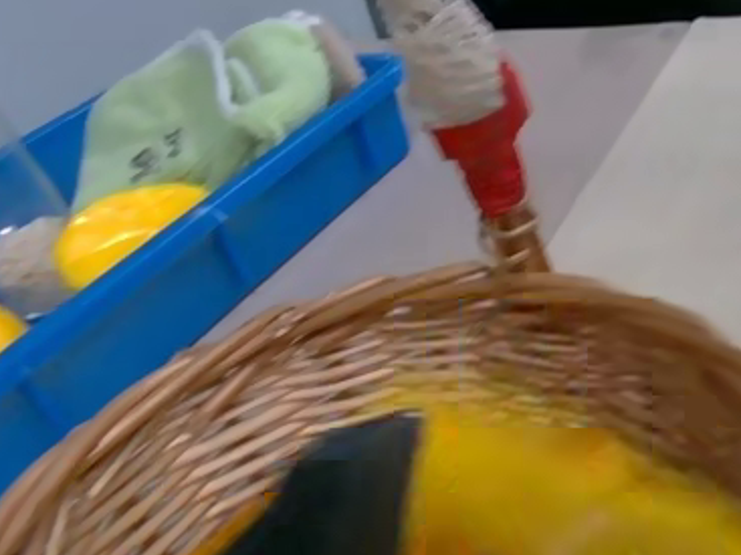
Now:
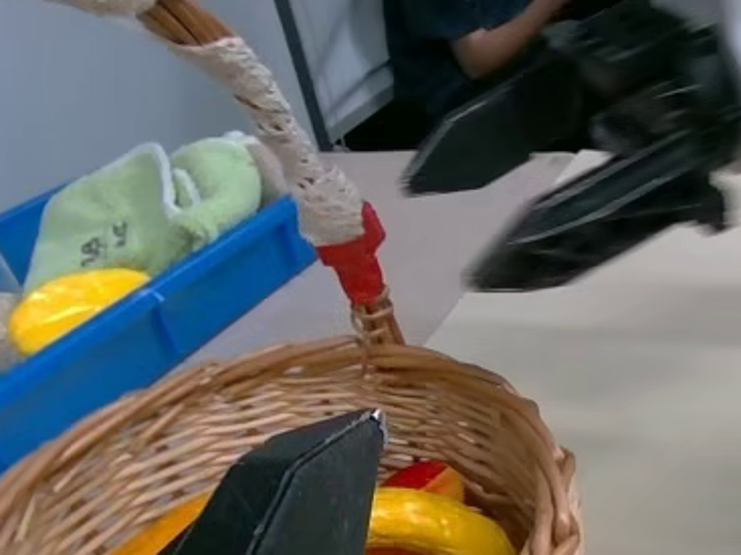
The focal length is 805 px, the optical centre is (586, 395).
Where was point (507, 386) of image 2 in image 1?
[712, 330]
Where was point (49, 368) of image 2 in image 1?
[98, 308]
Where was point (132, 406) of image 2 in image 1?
[187, 372]
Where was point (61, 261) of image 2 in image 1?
[110, 177]
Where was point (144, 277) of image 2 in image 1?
[202, 192]
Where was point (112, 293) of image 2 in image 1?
[166, 214]
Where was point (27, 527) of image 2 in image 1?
[58, 547]
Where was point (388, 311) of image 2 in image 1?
[529, 226]
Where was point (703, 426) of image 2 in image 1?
out of view
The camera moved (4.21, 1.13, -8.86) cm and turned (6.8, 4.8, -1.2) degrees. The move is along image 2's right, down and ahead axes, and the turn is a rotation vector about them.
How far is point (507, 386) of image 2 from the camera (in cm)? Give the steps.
In image 1: (712, 330)
Lens distortion: small
Without the rotation = (712, 330) rotated by (-6.8, -4.8, 1.2) degrees = (644, 428)
Parallax in x = 644 - 507 = 137 px
Pixels from centre = 644 - 586 = 58 px
Depth = (focal length * move right - pixels from centre * move ahead) / parallax = (805 * 4.21 - 58 * (-8.86)) / 137 = (3389.05 - (-513.88)) / 137 = 3902.93 / 137 = 28.5 cm
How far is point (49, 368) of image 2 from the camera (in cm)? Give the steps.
In image 1: (98, 308)
Lens distortion: too large to triangulate
Estimated depth ≈ 43.1 cm
